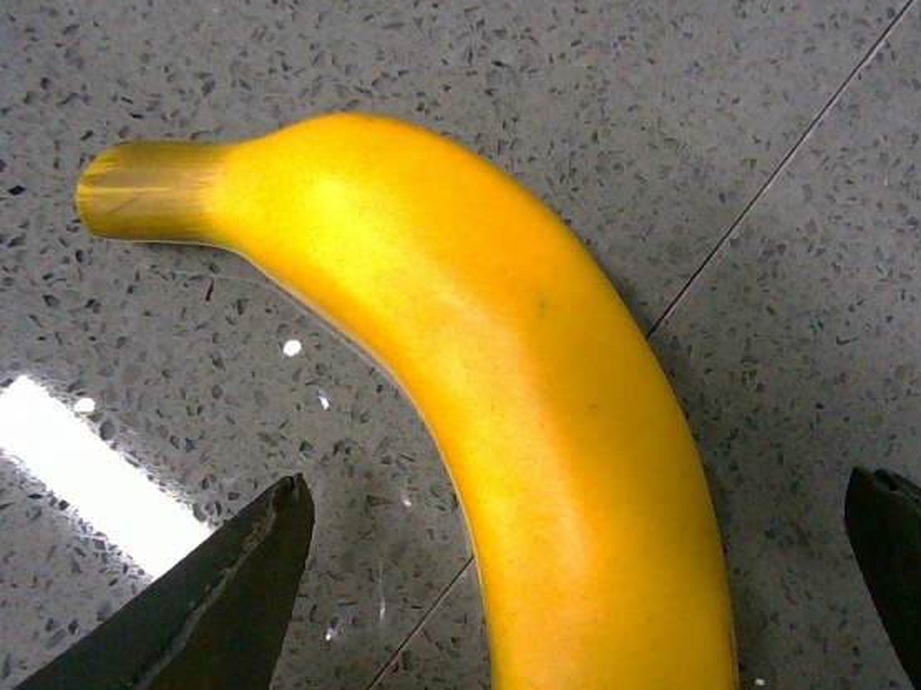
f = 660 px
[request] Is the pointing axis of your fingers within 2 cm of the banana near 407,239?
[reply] no
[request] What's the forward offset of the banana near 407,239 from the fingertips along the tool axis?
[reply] 0.6 in
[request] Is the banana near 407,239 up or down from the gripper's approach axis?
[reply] up
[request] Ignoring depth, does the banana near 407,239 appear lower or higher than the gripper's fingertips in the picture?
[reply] higher
